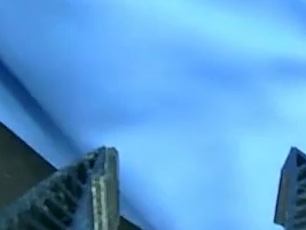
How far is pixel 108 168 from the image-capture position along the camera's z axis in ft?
0.422

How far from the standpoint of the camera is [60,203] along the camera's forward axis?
4.47 inches

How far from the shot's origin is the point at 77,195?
0.119m

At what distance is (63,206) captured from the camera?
11.3 cm
